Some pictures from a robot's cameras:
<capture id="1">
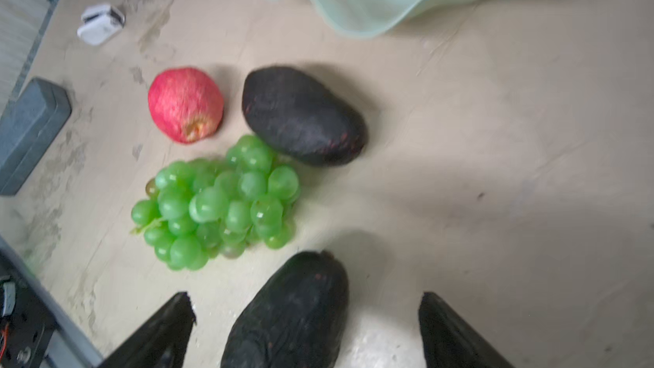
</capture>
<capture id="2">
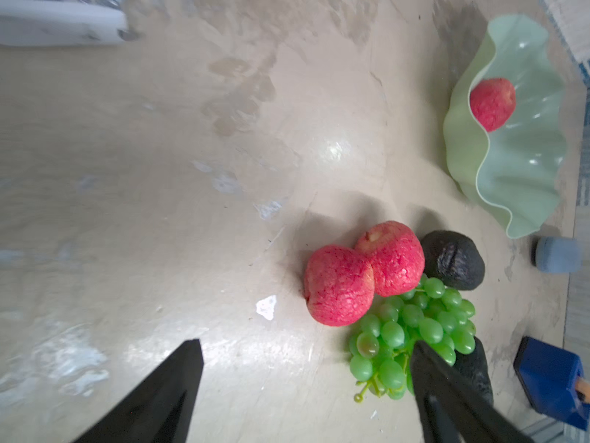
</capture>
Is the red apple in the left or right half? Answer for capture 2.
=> Right
